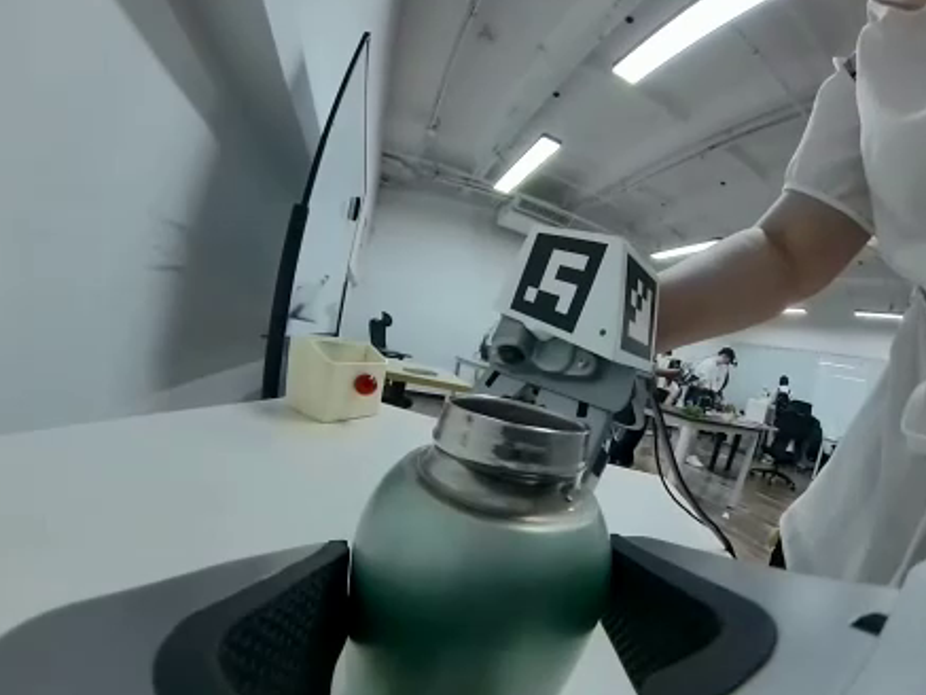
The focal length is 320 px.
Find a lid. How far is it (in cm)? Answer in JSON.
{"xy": [482, 431], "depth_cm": 8.0}
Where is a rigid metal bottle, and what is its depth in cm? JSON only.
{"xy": [482, 547], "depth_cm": 7.5}
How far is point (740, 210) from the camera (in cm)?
314.9
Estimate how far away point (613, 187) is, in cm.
379.5
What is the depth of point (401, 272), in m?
4.634
